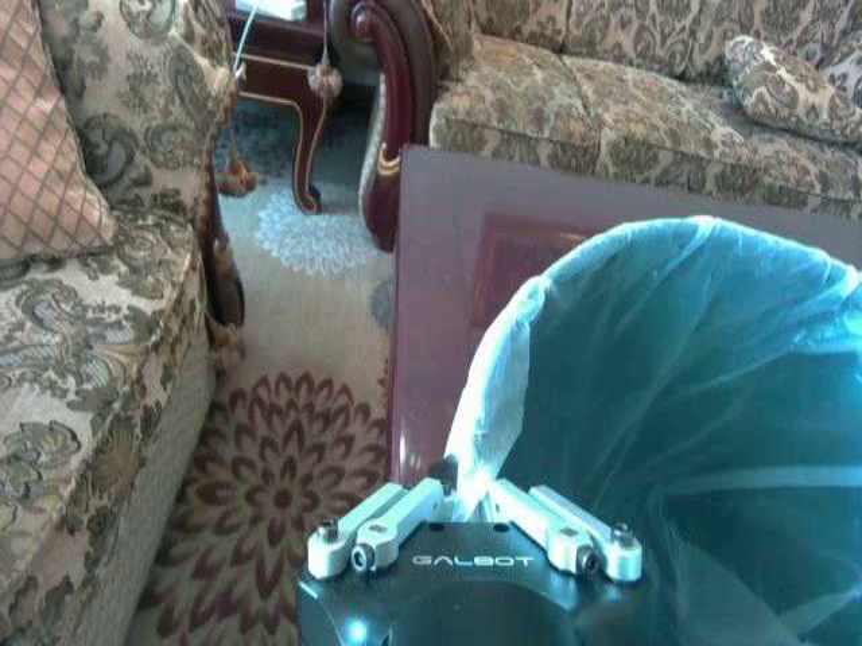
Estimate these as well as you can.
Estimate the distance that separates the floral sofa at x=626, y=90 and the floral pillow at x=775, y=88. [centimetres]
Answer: 50.4 centimetres
